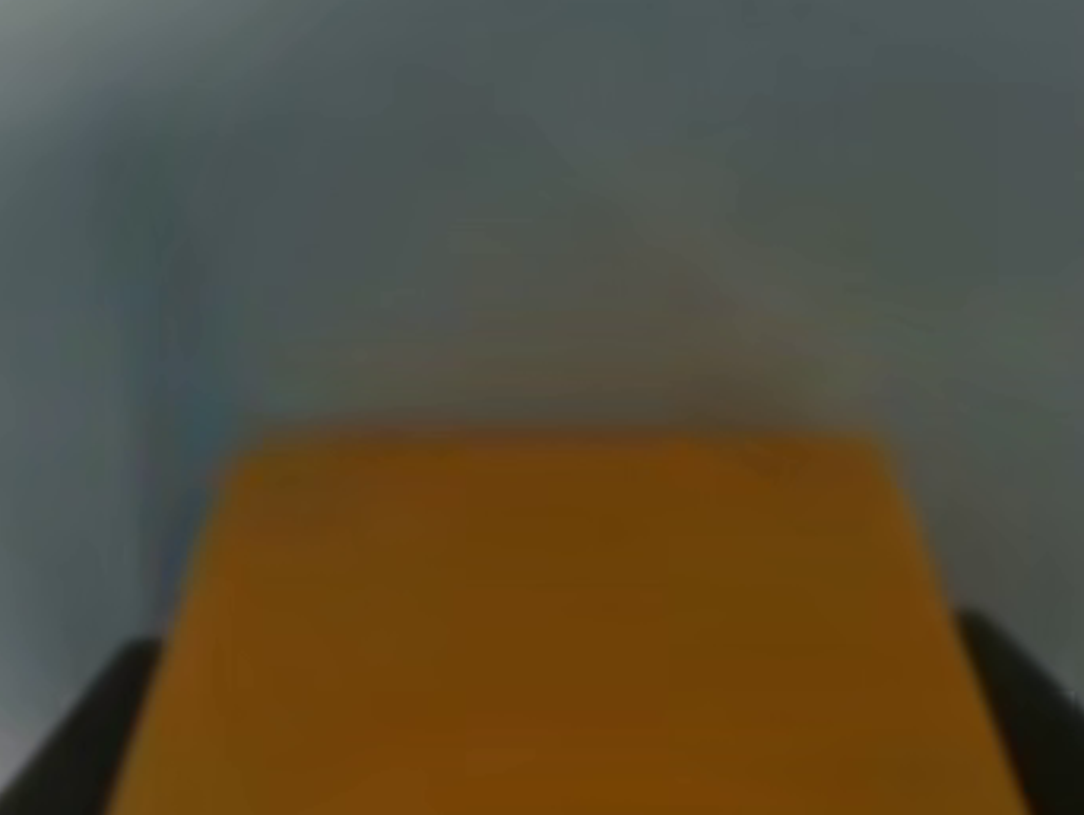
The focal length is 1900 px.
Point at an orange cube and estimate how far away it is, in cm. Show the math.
Position in the image: (562, 696)
Endpoints: (141, 713), (990, 713)
Span in the image = 990 − 141 = 849 px
Actual span ≈ 4.3 cm
Depth = focal length × actual span ÷ span in the image = 1900 × 4.3 ÷ 849 = 9.6 cm
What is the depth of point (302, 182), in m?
0.11
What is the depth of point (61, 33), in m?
0.11
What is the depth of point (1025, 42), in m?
0.11
